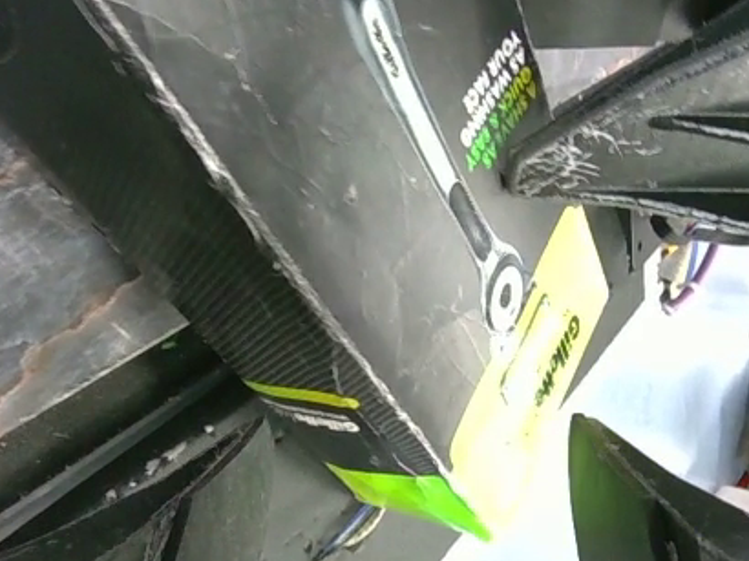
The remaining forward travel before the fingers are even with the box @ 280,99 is 2.3 cm.
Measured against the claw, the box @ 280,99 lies left.
